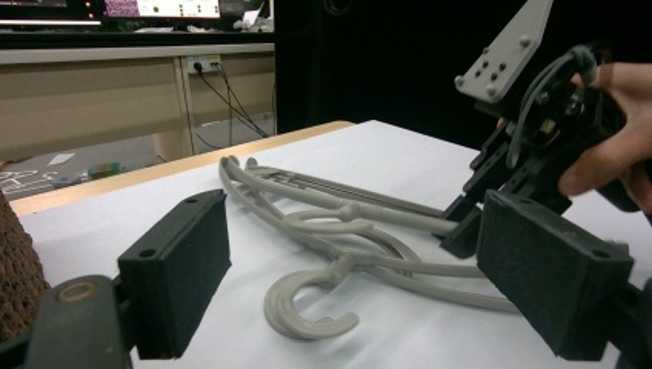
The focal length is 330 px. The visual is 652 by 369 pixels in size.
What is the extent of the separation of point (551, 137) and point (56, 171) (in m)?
2.39

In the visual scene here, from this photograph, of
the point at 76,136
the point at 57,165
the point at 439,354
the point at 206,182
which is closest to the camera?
the point at 439,354

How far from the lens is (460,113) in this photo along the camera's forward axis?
3.477 feet

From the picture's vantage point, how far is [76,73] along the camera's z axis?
1314 millimetres

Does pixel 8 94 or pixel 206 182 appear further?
pixel 8 94

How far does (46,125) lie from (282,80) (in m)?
0.96

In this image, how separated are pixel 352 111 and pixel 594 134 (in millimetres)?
1285

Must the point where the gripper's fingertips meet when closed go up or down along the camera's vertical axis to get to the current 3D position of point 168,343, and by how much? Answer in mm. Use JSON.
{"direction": "down", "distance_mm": 26}

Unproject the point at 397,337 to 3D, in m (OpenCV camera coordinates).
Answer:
(0.052, 0.112, 0.243)

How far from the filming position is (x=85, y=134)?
55.65 inches

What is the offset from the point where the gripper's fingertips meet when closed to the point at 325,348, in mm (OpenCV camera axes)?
(-10, 107, 119)

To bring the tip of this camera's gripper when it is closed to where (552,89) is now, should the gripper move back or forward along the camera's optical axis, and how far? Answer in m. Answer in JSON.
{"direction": "forward", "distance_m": 0.079}

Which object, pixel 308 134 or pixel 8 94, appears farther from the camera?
pixel 8 94

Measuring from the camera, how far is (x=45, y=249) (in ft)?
1.03

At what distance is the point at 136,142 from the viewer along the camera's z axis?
2.34 m

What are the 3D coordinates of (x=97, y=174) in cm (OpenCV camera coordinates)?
(-121.7, -5.6, 176.4)

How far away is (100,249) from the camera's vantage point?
1.040ft

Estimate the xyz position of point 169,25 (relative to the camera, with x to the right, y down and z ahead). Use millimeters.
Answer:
(-857, -877, 1818)

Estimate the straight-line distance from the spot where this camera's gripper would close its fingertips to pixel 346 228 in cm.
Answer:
19.8

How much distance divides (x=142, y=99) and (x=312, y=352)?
1.60 meters

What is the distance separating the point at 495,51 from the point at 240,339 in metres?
0.26

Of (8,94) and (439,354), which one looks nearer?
(439,354)

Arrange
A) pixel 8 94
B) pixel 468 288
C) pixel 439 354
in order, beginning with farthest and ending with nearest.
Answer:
pixel 8 94, pixel 468 288, pixel 439 354

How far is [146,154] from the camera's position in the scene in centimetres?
217.5

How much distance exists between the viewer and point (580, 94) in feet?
0.65

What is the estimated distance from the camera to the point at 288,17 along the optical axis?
138.4 cm

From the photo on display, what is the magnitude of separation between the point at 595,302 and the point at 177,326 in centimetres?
8.5
